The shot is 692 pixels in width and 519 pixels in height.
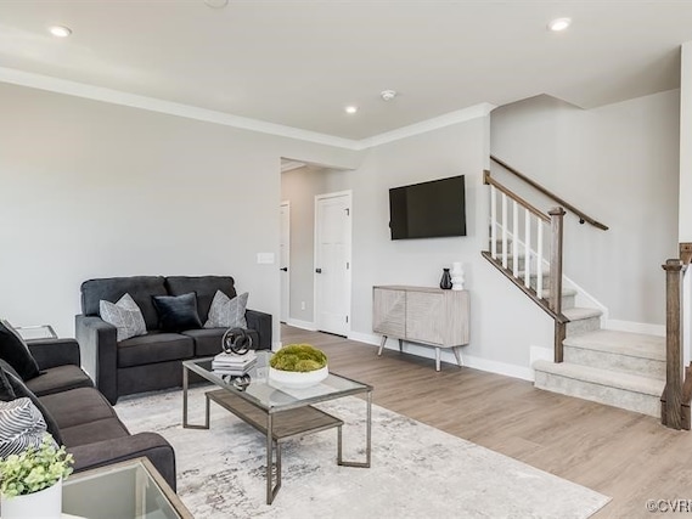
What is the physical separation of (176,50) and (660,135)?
4.38m

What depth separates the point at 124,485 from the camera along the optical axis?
1277 millimetres

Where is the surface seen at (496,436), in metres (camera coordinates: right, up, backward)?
(0.97, -1.15, -2.93)

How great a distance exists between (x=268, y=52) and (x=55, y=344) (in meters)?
2.53

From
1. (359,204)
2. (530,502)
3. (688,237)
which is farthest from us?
(359,204)

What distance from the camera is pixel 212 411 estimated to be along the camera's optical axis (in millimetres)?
3284

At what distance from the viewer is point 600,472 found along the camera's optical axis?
2.47 meters

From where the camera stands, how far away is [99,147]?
4.17 meters

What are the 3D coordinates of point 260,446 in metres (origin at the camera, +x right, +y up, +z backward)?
(-0.51, -1.13, -2.69)

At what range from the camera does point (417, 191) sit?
206 inches

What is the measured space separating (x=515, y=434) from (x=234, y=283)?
3124 mm

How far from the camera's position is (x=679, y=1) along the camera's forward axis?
2.76m

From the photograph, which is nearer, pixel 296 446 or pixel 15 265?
pixel 296 446

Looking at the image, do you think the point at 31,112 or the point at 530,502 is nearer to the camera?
the point at 530,502

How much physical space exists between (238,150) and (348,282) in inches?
94.6

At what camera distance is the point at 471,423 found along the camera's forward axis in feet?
10.4

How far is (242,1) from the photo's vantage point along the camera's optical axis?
2.70m

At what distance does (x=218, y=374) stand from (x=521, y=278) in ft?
10.3

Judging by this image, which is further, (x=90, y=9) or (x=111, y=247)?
(x=111, y=247)

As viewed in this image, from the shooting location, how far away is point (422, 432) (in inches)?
117

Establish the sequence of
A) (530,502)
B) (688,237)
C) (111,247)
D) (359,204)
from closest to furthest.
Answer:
1. (530,502)
2. (688,237)
3. (111,247)
4. (359,204)

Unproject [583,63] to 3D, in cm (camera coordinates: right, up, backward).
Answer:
(189, 157, -366)

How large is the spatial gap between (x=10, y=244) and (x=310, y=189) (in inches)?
164
